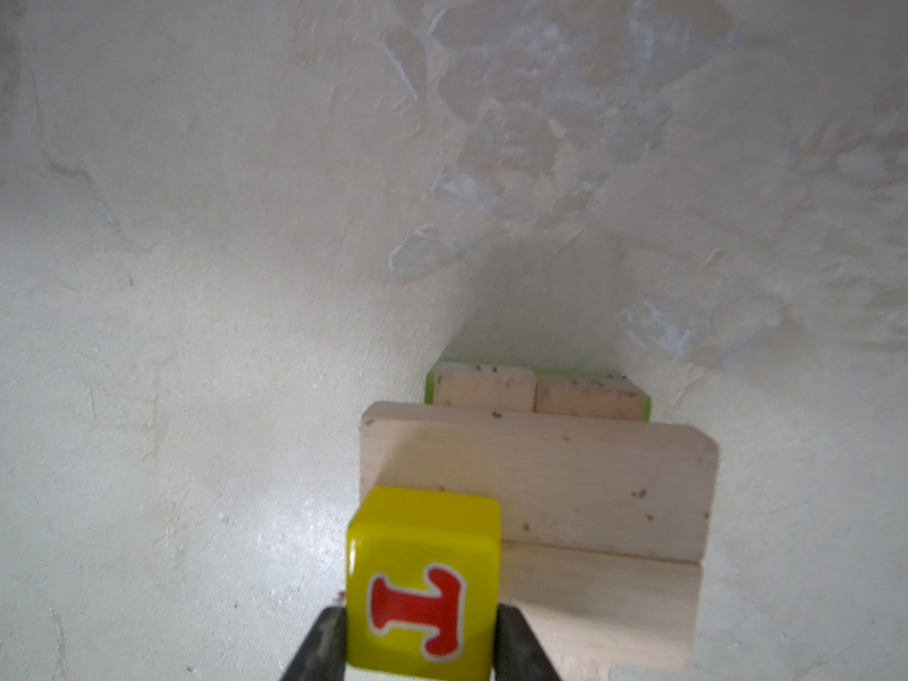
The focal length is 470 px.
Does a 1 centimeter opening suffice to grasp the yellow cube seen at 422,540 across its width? No.
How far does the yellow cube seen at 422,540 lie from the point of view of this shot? 8.9 centimeters.
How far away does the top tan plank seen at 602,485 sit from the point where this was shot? 9.9 centimeters.
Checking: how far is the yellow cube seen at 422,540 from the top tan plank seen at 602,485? 4.0 centimeters.
